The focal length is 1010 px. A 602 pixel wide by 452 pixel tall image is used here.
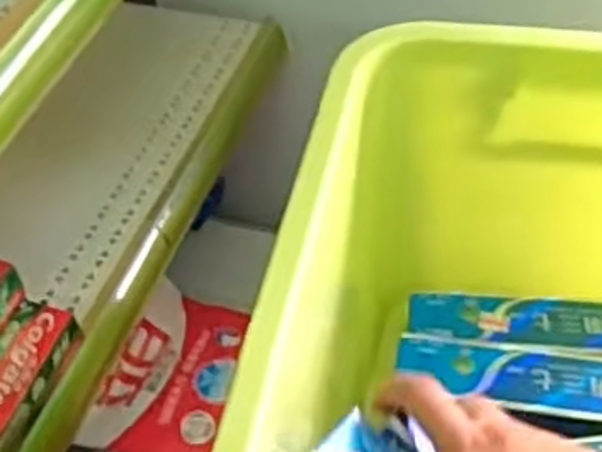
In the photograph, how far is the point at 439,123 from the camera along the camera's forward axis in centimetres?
72.7

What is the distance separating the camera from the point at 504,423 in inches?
20.01

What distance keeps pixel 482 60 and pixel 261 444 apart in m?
0.30

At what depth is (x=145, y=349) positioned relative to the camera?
1144mm

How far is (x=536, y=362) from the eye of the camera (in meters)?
0.74

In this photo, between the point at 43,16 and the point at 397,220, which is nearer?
the point at 43,16

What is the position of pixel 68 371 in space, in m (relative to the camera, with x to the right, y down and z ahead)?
(-0.178, 0.110, 0.783)

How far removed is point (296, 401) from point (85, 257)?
0.32 metres

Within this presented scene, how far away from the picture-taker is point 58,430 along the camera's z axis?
0.78 meters

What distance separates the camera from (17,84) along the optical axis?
2.026 ft

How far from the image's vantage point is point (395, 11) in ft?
3.51

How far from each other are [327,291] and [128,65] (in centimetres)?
63.9

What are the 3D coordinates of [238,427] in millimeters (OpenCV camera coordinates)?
(-31, 98, 511)

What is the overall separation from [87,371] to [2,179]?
1.207ft

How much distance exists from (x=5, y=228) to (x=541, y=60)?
25.24 inches

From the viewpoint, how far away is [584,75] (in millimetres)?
688

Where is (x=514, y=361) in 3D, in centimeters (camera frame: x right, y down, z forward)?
(15.0, 9.4, 74.0)

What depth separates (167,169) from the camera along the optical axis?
36.31 inches
